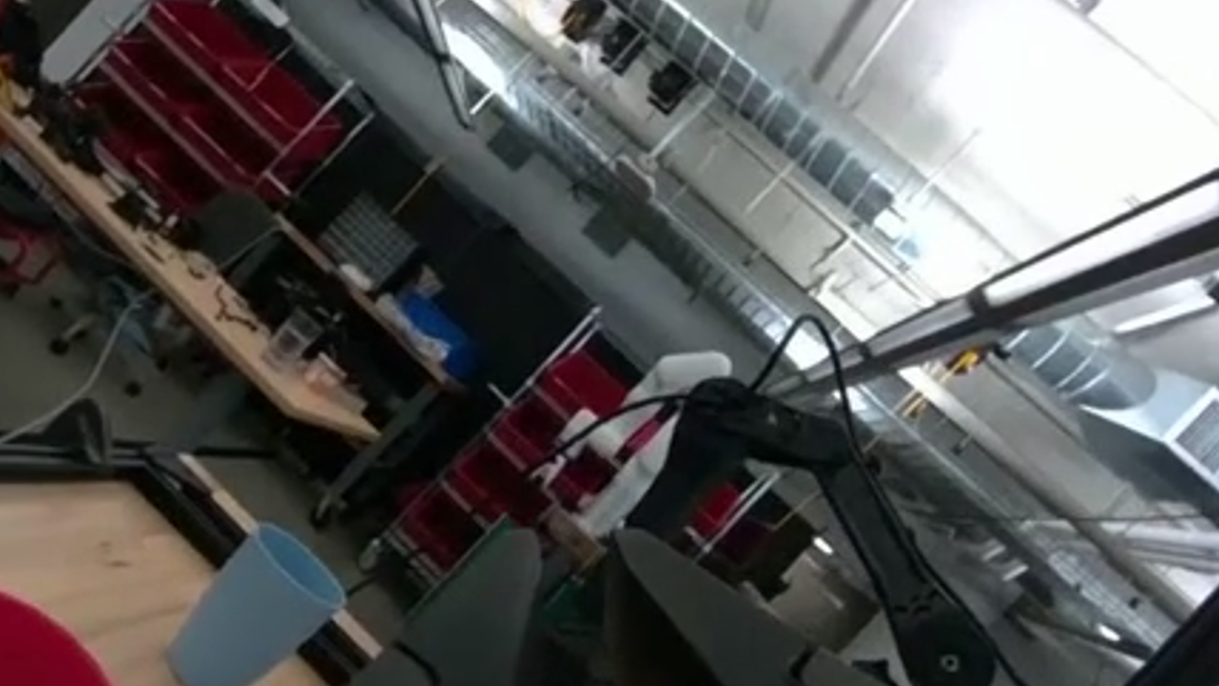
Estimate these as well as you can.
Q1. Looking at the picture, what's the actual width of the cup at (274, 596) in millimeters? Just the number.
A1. 69

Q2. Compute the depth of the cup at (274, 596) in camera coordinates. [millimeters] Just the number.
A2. 584

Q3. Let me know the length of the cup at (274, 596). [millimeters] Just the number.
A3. 116

